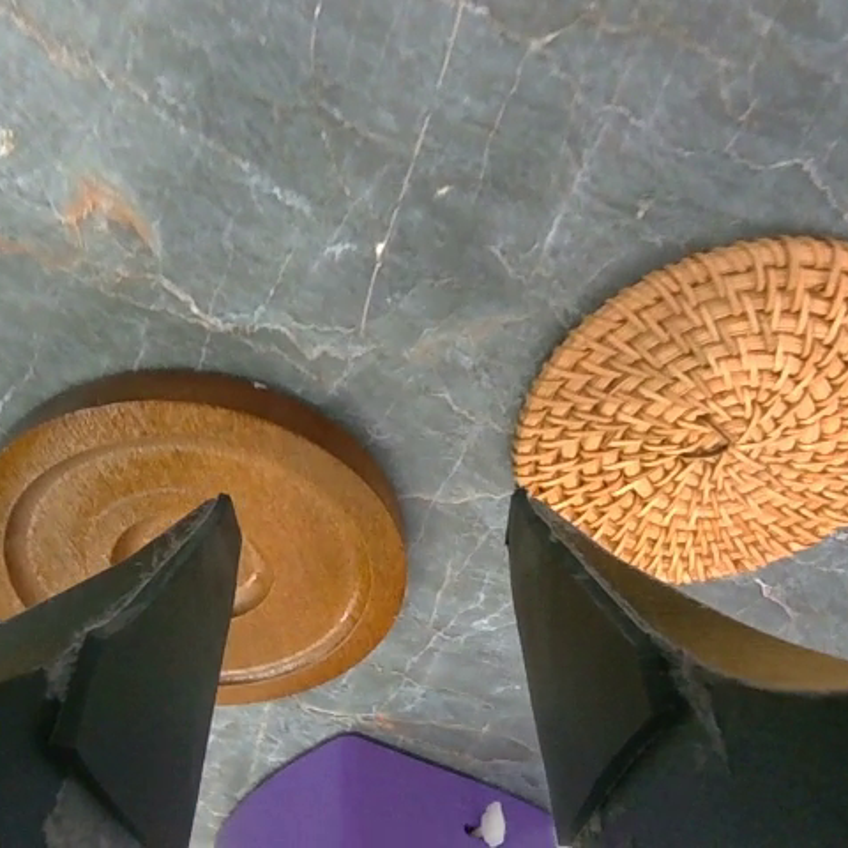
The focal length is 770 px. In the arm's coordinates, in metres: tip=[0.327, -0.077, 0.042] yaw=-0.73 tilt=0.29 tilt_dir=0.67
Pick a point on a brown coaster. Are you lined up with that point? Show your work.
Brown coaster: pixel (728, 416)
Going straight down, the gripper lands at: (365, 412)
Offset right in the picture ≈ 0.082 m
Offset up in the picture ≈ 0.003 m
Picture right, in the arm's axes = (cos(yaw), sin(yaw)) = (cos(-0.73), sin(-0.73)) = (0.745, -0.667)
Picture up, in the arm's axes = (-sin(yaw), cos(yaw)) = (0.667, 0.745)
Move = offset right · picture right + offset up · picture up = 0.082 · (0.745, -0.667) + 0.003 · (0.667, 0.745) = (0.063, -0.052) m
Target = tip + move = (0.327, -0.077) + (0.063, -0.052) = (0.390, -0.129) m
Length of the move = √(0.063² + (-0.052)²) = 0.082 m
Lined up (within 0.02 m)? 0.082 ≥ 0.02, so no
